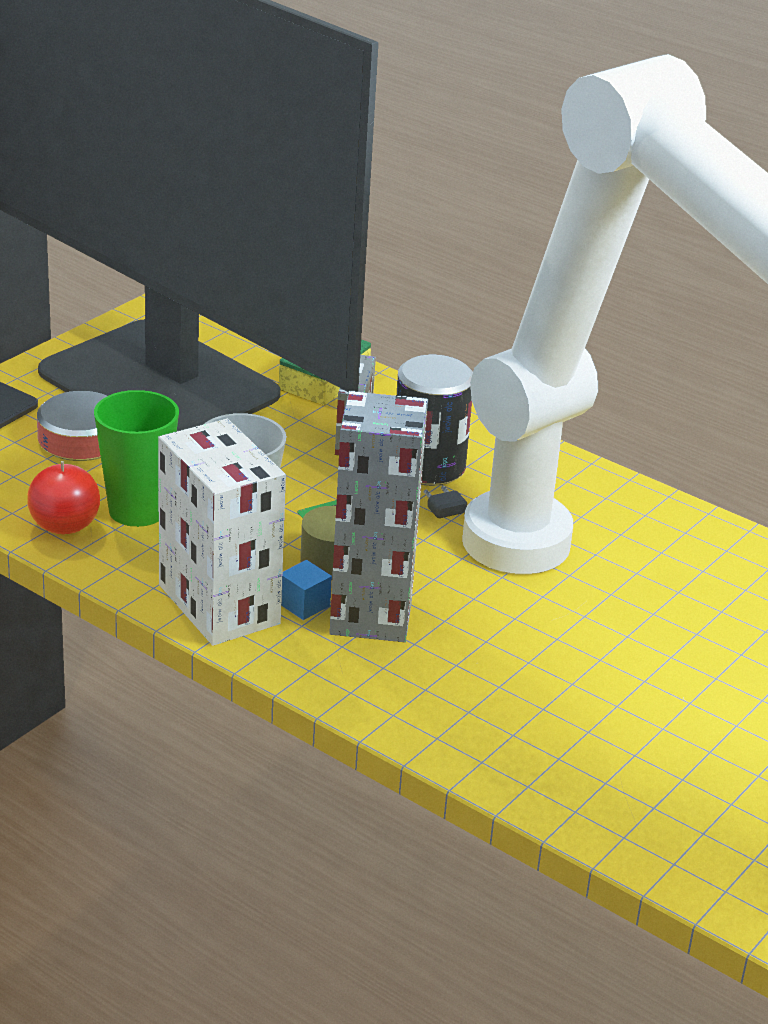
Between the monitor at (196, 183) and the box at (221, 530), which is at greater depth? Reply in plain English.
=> That would be the monitor.
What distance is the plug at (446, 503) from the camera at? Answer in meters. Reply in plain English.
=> The plug at (446, 503) sits about 1.90 meters away.
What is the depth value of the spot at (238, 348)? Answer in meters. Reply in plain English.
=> 2.16 meters from the camera.
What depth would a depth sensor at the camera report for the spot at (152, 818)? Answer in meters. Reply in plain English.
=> 2.65 meters, roughly.
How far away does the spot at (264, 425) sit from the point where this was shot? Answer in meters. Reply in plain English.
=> Roughly 1.87 meters from the viewpoint.
